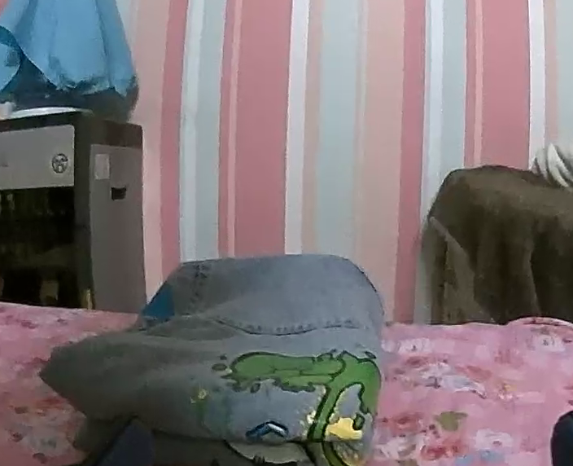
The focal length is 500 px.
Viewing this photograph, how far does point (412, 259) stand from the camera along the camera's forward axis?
105.8cm

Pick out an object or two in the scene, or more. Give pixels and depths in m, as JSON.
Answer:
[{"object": "folded denim garment", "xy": [250, 368], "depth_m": 0.309}]

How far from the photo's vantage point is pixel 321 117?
3.431ft

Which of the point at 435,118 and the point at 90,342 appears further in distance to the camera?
the point at 435,118

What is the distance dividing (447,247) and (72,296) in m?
0.72

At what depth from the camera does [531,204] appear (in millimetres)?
636

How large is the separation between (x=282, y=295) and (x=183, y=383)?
177mm

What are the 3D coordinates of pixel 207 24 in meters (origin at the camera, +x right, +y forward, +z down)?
(-0.187, 1.050, -0.468)

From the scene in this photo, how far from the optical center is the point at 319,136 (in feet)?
3.45

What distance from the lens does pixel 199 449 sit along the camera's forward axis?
284mm

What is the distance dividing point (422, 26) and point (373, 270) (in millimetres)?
547

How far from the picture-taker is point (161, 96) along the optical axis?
108.3 centimetres

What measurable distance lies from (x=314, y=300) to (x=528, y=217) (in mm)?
337

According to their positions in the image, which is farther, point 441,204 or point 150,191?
point 150,191

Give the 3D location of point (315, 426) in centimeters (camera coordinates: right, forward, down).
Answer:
(1.4, 25.5, 10.4)

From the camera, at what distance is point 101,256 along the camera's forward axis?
90.5cm

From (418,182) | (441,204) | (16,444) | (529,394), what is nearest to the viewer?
(16,444)

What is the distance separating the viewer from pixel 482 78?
99.1 centimetres
